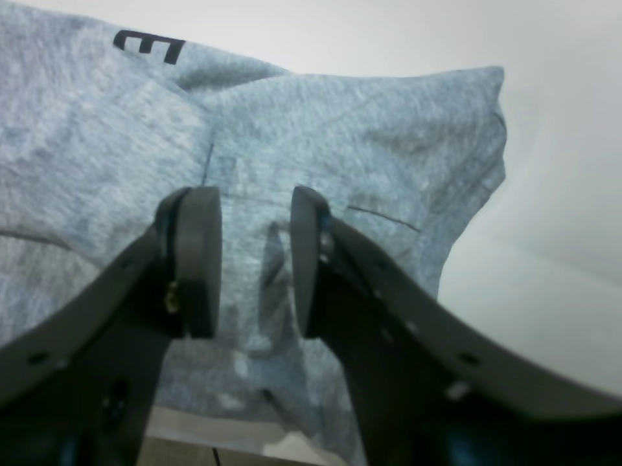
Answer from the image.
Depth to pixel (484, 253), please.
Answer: 236 millimeters
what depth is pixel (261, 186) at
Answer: 173 millimeters
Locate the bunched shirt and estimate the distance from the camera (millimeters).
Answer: (21, 161), 148 millimeters
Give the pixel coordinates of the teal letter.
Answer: not visible
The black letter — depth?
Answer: 171 millimeters
